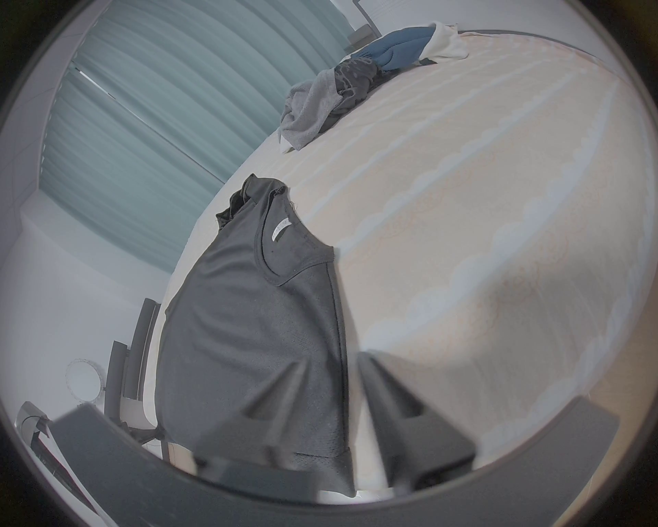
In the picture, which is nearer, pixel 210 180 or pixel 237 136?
pixel 237 136

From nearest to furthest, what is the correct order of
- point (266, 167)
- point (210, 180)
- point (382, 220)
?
1. point (382, 220)
2. point (266, 167)
3. point (210, 180)

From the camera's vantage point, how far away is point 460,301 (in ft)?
0.247

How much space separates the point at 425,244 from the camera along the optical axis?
3.92 inches

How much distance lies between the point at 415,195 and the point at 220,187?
1818mm

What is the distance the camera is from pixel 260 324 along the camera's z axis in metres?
0.155

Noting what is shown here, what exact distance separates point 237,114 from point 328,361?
1692 millimetres

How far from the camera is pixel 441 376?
66 mm

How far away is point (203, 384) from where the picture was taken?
17.1cm

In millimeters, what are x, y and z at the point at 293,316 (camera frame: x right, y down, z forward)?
(-27, 41, 132)

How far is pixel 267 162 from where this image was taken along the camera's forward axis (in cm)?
48.1

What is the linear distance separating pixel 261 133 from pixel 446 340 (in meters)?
1.682

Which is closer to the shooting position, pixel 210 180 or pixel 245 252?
pixel 245 252

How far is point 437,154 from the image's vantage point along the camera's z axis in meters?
0.121

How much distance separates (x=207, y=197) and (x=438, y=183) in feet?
6.311

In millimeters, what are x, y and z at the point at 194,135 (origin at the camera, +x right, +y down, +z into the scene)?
(-1091, -1047, 1026)

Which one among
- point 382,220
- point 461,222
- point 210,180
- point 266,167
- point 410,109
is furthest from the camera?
point 210,180

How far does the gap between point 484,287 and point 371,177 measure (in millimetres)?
133

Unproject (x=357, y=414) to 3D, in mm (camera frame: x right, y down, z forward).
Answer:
(16, 81, 77)

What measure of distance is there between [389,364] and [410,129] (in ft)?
0.731

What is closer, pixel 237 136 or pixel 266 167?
pixel 266 167

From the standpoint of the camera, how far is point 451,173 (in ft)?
0.349

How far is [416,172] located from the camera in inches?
4.99
